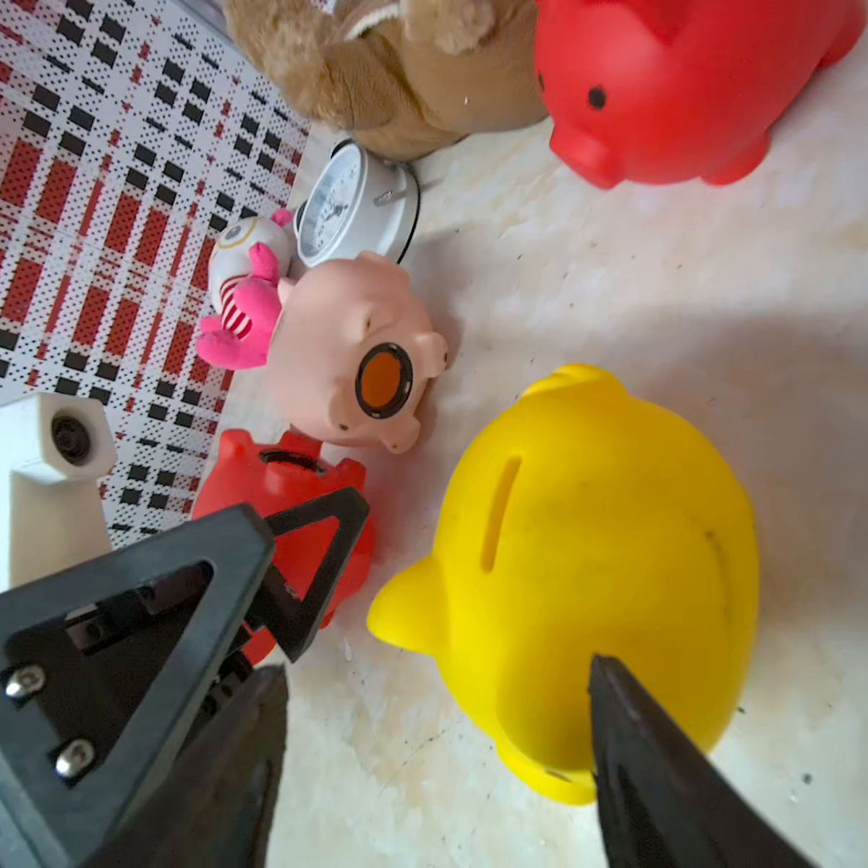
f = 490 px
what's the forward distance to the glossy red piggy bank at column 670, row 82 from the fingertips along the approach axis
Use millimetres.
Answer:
139
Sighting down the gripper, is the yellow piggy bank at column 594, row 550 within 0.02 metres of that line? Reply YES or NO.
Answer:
NO.
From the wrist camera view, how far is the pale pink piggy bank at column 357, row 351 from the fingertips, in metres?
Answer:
0.220
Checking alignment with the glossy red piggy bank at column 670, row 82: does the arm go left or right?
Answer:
right
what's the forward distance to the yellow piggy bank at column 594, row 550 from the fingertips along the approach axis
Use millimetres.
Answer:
26
